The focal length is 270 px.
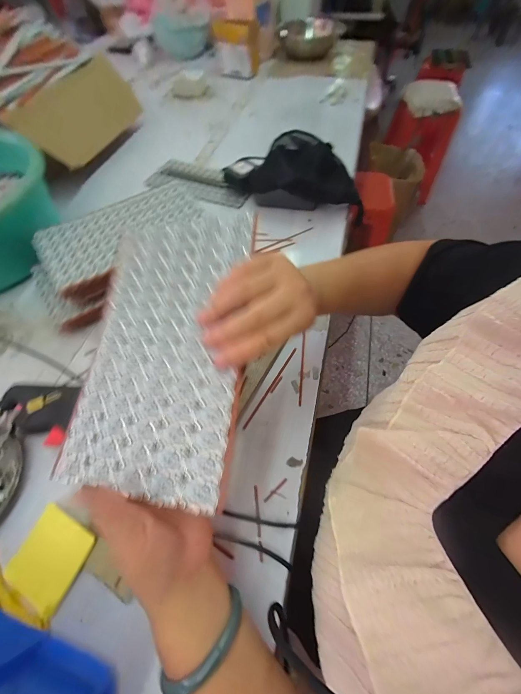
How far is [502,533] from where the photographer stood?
14.9 cm

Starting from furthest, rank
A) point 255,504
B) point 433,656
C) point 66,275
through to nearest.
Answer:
point 66,275 > point 255,504 > point 433,656

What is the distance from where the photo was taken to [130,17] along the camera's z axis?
112.9 cm

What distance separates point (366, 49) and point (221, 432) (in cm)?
164.4

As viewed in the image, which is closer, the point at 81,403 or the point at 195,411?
the point at 195,411

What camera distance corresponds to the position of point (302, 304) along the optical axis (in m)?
0.211

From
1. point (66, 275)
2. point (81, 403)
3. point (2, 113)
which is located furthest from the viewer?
point (2, 113)

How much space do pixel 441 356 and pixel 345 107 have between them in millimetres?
1013

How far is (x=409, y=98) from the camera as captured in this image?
1389 millimetres

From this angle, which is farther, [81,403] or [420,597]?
[81,403]

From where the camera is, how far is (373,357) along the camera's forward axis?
4.196ft

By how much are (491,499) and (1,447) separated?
1.644 feet

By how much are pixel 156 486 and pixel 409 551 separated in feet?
0.587

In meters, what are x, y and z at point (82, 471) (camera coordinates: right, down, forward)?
(-0.146, 0.102, 0.220)

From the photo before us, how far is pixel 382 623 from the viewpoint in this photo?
0.518ft

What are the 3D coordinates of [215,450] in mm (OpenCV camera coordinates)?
(-34, 77, 201)

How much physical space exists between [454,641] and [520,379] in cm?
14.9

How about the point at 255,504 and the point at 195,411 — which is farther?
the point at 255,504

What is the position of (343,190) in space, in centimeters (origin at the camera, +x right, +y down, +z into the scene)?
(17.1, -32.2, 55.3)

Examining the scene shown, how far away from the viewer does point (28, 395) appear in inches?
14.04

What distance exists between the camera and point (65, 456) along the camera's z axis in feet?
0.754

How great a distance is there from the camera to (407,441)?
196 mm

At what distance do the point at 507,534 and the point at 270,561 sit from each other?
0.732 feet
